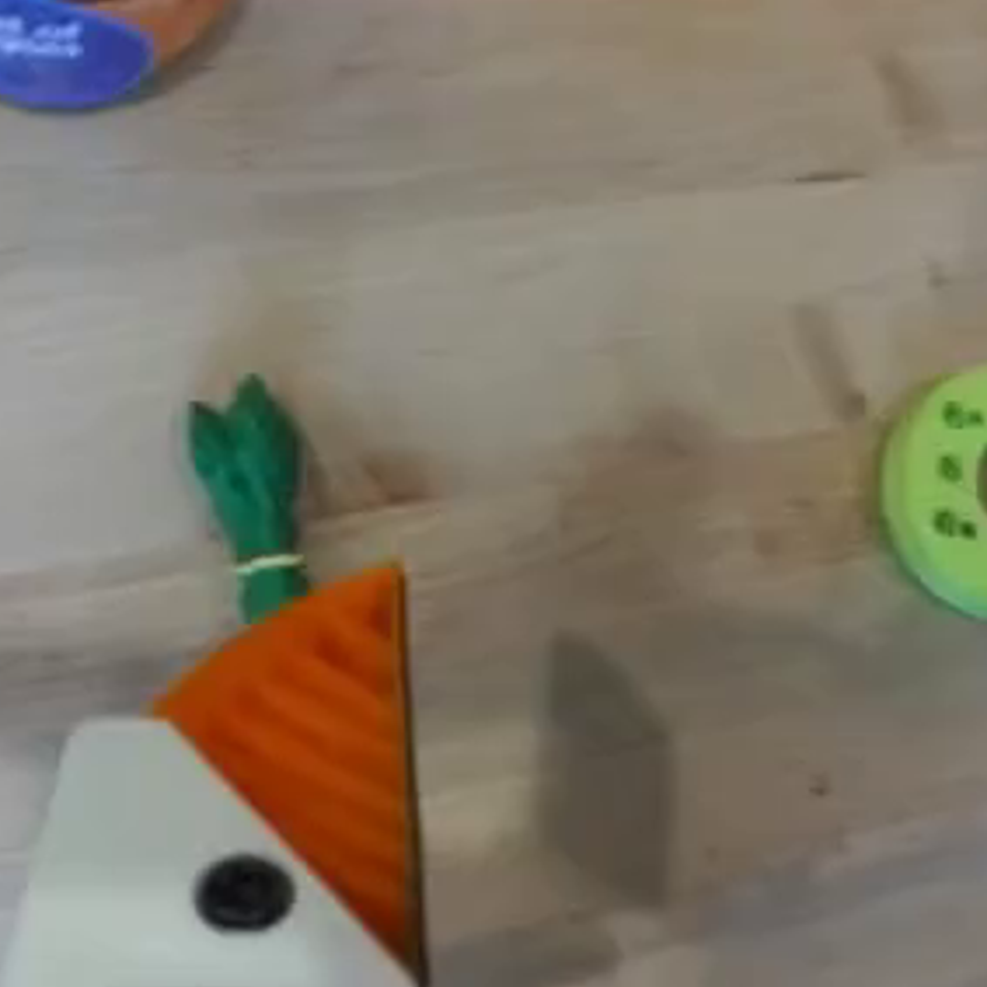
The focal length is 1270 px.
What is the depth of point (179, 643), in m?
0.40
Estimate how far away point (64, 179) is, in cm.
42.7
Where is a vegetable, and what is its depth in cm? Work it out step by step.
Location: (249, 493)
Opposite edges: (209, 512), (302, 482)
Size in pixels = sqrt((302 - 209)^2 + (512 - 482)^2) = 98 px
Real size: about 3.2 cm
Distance from the camera = focal length * real size / size in pixels = 1270 * 3.2 / 98 = 41.5 cm
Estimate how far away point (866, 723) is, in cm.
45.2
